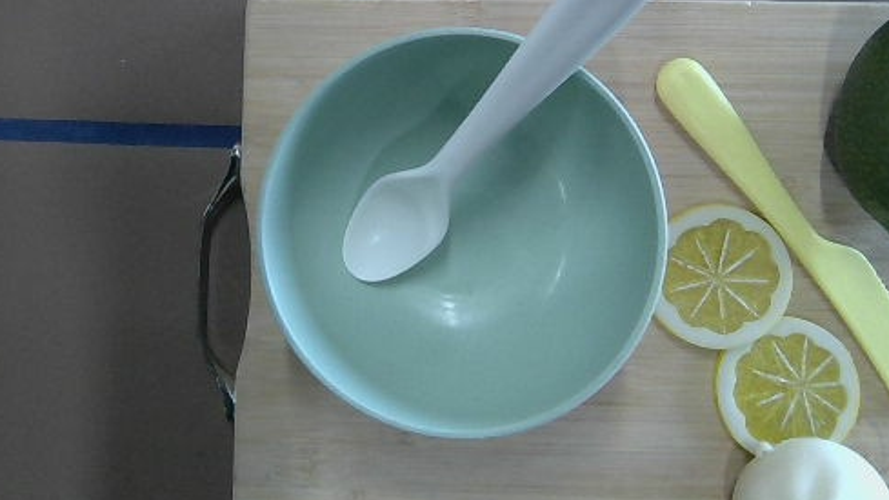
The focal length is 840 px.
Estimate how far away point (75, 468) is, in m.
0.37
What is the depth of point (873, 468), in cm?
34.9
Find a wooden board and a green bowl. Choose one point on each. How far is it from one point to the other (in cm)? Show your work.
Wooden board: at (626, 480), depth ≈ 35.1 cm
Green bowl: at (493, 339), depth ≈ 31.8 cm
Difference across the image ≈ 9.0 cm
Depth difference = 35.1 - 31.8 = 3.3 cm
Straight-line distance = √(difference across the image² + depth difference²) = √(9.0² + 3.3²) = 9.6 cm
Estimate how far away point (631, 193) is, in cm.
29.2
